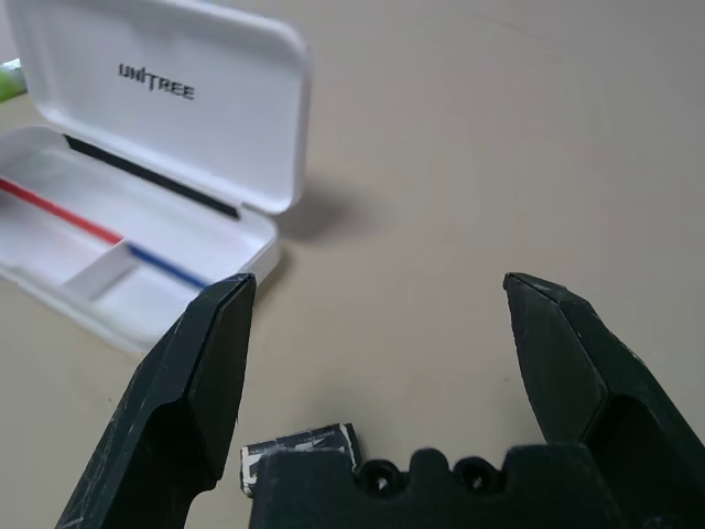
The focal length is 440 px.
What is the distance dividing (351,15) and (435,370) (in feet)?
1.23

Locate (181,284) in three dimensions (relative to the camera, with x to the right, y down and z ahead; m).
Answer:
(-0.079, 0.010, 0.208)

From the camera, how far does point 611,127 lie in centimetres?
30.3

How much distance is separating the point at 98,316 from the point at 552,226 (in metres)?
0.23

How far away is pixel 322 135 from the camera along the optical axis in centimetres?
29.0

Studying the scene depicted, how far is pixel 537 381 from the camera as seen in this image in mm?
101

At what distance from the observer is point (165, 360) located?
0.08 meters

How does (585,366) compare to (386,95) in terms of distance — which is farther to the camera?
(386,95)

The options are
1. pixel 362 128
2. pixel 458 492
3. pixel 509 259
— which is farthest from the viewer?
pixel 362 128

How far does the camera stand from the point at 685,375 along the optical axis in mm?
183

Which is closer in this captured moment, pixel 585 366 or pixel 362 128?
pixel 585 366

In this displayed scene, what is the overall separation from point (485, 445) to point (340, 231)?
0.13 meters

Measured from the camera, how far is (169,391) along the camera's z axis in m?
0.07

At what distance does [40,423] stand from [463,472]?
0.579ft

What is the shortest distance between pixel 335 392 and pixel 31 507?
0.375 feet

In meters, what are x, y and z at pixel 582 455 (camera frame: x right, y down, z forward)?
(0.033, 0.027, 0.061)

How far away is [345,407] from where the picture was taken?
0.572ft

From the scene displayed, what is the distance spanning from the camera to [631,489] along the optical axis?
7.3 centimetres

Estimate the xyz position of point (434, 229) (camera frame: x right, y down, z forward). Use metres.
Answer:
(0.048, -0.019, 0.238)

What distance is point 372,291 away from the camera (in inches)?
8.31

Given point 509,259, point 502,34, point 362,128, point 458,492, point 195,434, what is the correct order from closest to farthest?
1. point 458,492
2. point 195,434
3. point 509,259
4. point 362,128
5. point 502,34

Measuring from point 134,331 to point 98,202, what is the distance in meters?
0.10

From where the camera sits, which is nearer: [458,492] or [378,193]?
[458,492]
